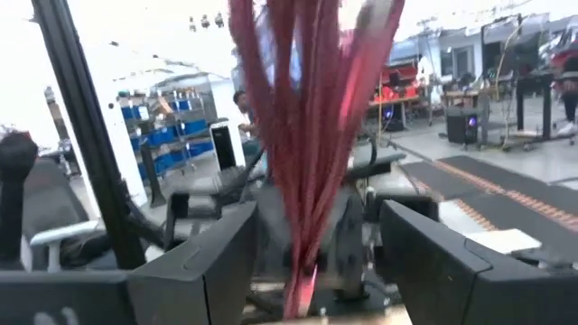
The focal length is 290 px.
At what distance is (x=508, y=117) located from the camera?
158.89 inches

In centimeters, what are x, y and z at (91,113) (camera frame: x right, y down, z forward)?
(-31.0, -7.8, 44.6)

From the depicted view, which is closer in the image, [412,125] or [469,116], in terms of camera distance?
[469,116]

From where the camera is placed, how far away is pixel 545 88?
12.338 ft

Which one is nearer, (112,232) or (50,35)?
(50,35)

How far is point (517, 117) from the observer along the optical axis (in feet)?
13.012

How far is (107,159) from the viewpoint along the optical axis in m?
0.459

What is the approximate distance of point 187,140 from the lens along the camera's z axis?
15.493 ft

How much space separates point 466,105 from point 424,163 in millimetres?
1352

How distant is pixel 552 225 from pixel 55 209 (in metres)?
3.262

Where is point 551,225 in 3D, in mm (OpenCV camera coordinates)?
(1853, 441, 2089)

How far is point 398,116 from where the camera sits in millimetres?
5032

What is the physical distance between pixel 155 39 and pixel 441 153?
433.9cm

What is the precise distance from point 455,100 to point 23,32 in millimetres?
5695

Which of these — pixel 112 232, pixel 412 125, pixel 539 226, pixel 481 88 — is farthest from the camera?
pixel 412 125

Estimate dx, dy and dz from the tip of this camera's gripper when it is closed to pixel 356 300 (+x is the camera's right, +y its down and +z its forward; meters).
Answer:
(0.099, 0.220, 0.402)

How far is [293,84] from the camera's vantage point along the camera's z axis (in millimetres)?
85

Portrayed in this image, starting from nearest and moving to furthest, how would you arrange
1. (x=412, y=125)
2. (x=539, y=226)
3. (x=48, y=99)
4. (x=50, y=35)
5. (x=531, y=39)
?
1. (x=50, y=35)
2. (x=539, y=226)
3. (x=48, y=99)
4. (x=531, y=39)
5. (x=412, y=125)

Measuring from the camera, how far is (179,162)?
4756 mm

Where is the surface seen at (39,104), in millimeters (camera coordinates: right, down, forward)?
(-2980, -699, 3399)

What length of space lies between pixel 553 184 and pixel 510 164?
709mm

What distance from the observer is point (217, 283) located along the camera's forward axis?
6.5 centimetres

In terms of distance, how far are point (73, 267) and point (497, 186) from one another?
3439mm

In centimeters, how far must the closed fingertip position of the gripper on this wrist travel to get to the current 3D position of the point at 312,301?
46.6

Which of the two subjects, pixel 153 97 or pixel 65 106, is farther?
pixel 153 97

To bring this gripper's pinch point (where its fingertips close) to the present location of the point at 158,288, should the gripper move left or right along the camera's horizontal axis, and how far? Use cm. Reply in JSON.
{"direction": "left", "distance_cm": 3.1}

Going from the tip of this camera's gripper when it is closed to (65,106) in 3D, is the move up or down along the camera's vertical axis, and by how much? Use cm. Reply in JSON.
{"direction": "up", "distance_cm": 10.6}
